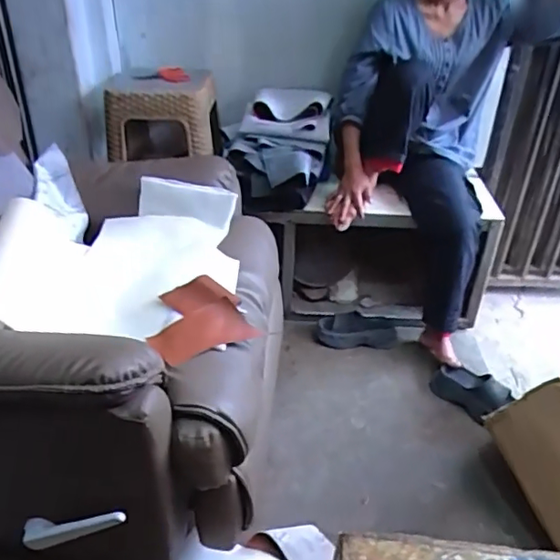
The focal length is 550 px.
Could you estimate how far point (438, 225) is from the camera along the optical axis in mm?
1511

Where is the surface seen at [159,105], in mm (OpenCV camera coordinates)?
(-297, -429, 1357)

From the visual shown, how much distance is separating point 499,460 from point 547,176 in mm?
1296

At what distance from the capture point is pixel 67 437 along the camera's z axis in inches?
32.15

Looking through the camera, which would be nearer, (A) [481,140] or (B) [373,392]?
(B) [373,392]

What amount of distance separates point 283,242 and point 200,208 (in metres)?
0.420

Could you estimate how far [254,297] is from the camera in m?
1.143

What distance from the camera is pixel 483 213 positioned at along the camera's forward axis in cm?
155.2

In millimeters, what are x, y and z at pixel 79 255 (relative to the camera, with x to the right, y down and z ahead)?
(-397, -48, 1094)

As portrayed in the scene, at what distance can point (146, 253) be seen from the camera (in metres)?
1.169

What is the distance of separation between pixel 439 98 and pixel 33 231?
1.292 meters

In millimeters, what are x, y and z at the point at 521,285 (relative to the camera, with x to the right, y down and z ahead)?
(956, 20, 2189)

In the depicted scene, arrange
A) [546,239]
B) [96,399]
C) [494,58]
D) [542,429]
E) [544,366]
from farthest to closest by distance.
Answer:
1. [546,239]
2. [544,366]
3. [494,58]
4. [542,429]
5. [96,399]

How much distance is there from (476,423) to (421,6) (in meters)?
1.219

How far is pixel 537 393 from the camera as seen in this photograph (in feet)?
3.683

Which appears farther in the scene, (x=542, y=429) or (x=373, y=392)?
(x=373, y=392)

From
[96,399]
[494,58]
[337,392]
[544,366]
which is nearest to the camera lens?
[96,399]

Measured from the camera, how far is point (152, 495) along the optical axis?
0.882 meters

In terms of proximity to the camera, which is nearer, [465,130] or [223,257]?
[223,257]

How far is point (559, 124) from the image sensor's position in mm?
2100

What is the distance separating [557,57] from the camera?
189.5 centimetres

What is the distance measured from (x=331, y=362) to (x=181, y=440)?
2.623 ft

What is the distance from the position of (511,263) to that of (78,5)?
5.707 feet
